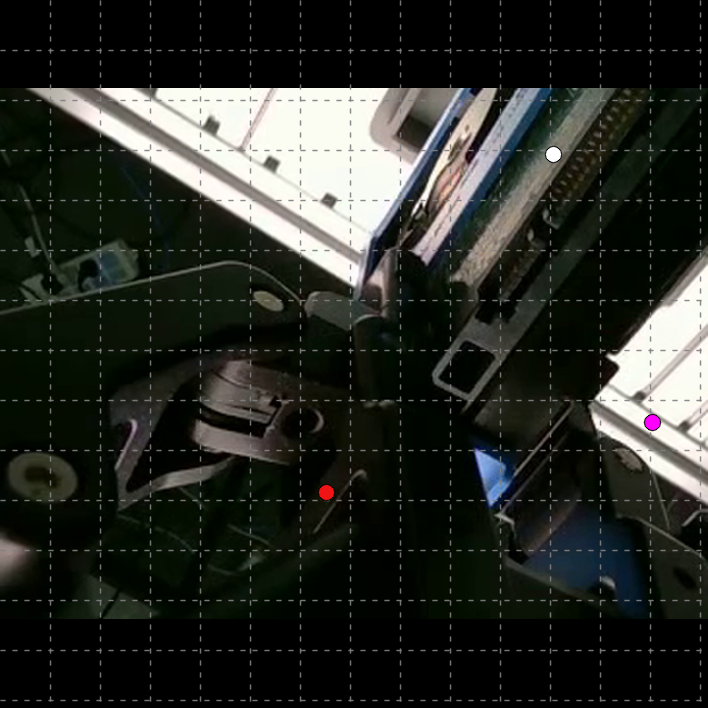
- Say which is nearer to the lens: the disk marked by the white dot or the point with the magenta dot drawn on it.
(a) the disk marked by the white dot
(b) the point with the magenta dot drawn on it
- (a) the disk marked by the white dot
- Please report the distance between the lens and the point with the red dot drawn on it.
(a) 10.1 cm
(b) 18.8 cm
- (a) 10.1 cm
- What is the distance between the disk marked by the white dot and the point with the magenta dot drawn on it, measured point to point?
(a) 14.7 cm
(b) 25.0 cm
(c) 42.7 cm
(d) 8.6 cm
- (c) 42.7 cm
